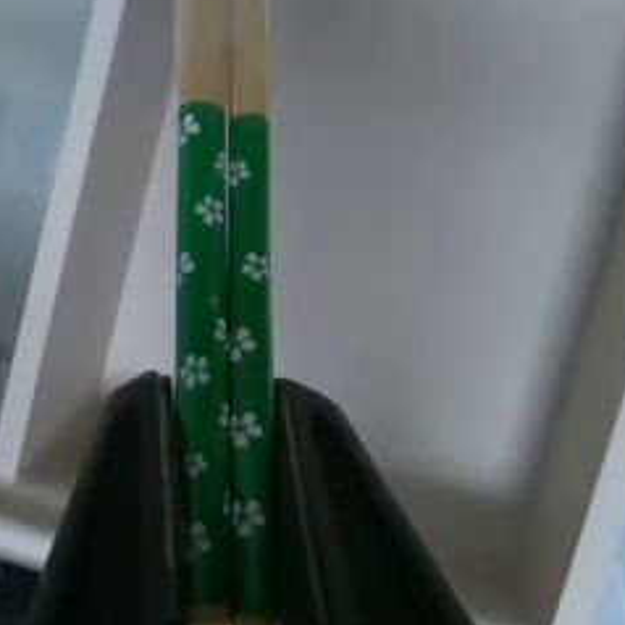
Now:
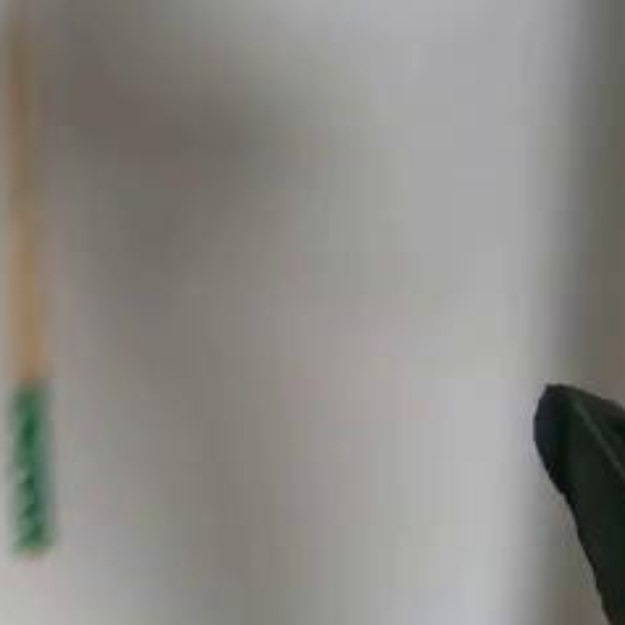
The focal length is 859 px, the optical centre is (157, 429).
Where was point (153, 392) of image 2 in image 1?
[345, 244]
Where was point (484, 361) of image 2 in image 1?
[557, 248]
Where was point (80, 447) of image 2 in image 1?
[294, 272]
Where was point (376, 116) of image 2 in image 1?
[516, 85]
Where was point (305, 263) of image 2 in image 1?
[454, 174]
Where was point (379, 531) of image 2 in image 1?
[472, 347]
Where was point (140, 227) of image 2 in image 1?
[353, 139]
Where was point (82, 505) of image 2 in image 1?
[290, 308]
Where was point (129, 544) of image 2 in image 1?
[315, 336]
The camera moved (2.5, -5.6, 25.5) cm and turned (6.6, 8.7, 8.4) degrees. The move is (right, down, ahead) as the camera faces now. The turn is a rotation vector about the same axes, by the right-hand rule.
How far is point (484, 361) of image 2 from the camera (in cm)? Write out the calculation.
Same point in image 1: (557, 248)
Lens distortion: small
Corrected for the turn = (557, 248) rotated by (-6.6, -8.7, -8.4) degrees = (381, 313)
Shift in x = 381 - 484 = -103 px
Pixels from centre = 381 - 157 = 224 px
Depth = (focal length × move right - pixels from centre × move ahead) / shift = (859 × 2.5 - 224 × 25.5) / (-103) = (2147.5 - 5712) / (-103) = -3564.5 / (-103) = 34.6 cm
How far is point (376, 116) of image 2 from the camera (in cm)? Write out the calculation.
Same point in image 1: (516, 85)
Lens distortion: small
Corrected for the turn = (516, 85) rotated by (-6.6, -8.7, -8.4) degrees = (319, 172)
Shift in x = 319 - 376 = -57 px
Pixels from centre = 319 - 157 = 162 px
Depth = (focal length × move right - pixels from centre × move ahead) / shift = (859 × 2.5 - 162 × 25.5) / (-57) = (2147.5 - 4131) / (-57) = -1983.5 / (-57) = 34.8 cm
